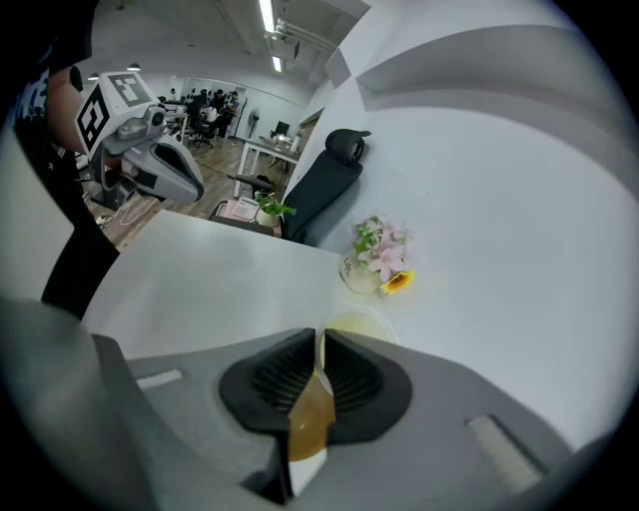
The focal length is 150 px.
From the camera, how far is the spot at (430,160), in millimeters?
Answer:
329 millimeters
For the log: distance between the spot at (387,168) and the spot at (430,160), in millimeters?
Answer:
172 millimeters
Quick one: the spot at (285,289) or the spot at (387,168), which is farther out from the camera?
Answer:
The spot at (387,168)
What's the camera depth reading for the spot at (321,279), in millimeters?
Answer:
353 millimeters
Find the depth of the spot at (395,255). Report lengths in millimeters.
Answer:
263 millimeters
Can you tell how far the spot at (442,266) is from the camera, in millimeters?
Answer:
270 millimeters
